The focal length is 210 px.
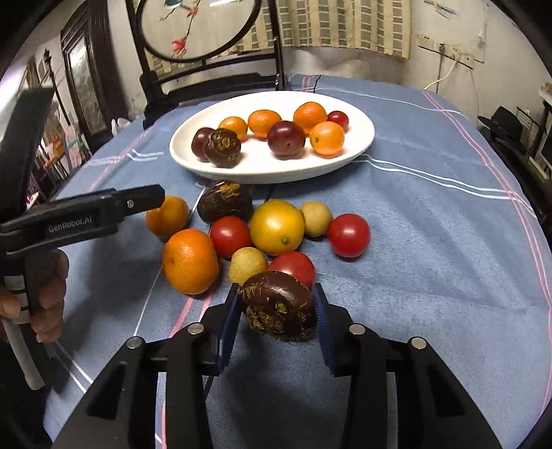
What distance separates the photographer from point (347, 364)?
6.2 centimetres

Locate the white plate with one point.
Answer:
[193, 162]

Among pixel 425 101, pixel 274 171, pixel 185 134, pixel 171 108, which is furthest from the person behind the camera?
pixel 171 108

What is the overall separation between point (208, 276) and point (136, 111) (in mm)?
1751

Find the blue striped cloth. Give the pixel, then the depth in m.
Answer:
(431,242), 0.142 m

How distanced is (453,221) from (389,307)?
0.115 metres

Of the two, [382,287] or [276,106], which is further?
[276,106]

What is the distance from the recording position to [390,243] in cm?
14.7

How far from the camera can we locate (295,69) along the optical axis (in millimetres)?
836

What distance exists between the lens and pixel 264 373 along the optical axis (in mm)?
103

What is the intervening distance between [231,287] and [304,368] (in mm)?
62

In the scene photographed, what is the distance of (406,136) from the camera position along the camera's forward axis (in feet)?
0.823

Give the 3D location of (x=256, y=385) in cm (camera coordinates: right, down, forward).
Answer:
(-1.2, 8.6, 9.9)

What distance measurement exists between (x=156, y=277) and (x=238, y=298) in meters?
0.089

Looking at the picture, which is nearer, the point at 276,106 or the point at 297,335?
the point at 297,335

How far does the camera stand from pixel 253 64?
0.842 m

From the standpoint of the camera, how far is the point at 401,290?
0.405 feet

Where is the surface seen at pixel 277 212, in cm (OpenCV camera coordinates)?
(0.0, -1.4, 13.4)

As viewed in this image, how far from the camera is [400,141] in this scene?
242 millimetres
